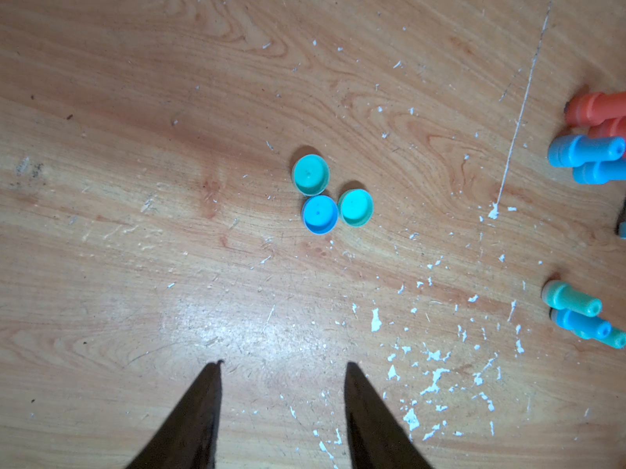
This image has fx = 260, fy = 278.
will need to grip the cap, how wide is it
Measure in centimeters.
2.7 cm.
In the real world, how wide is the blue cap (centimeters)?
2.8 cm.
How far from the blue cap at column 319, row 215 is the cap at column 356, row 207 (centimeters)?
3.0 cm.
